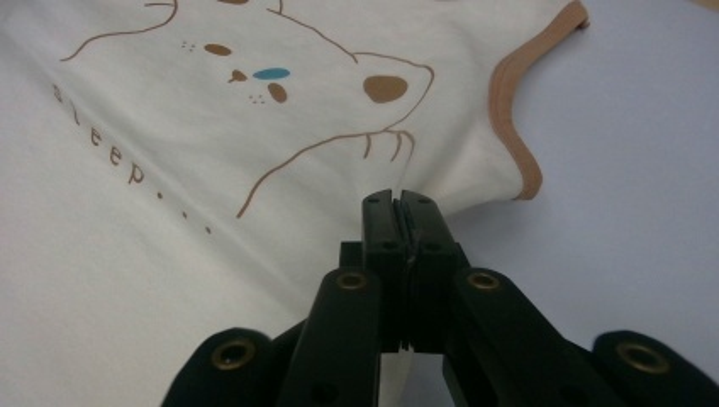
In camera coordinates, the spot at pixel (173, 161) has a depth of 6 inches.
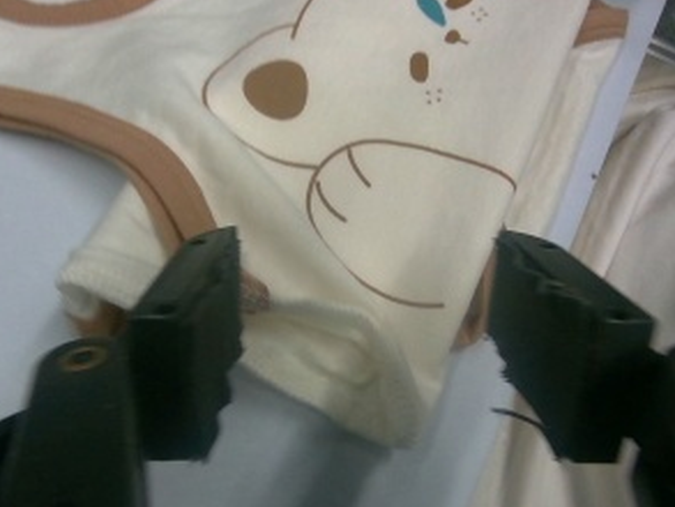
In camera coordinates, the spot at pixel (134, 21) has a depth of 7 inches.
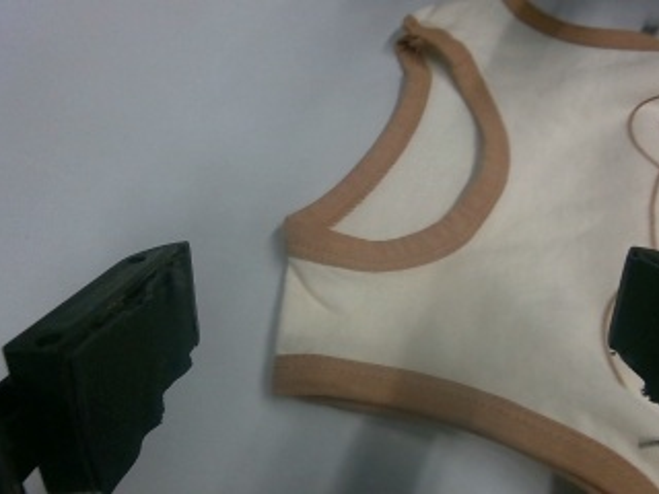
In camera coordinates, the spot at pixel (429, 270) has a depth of 6 inches.
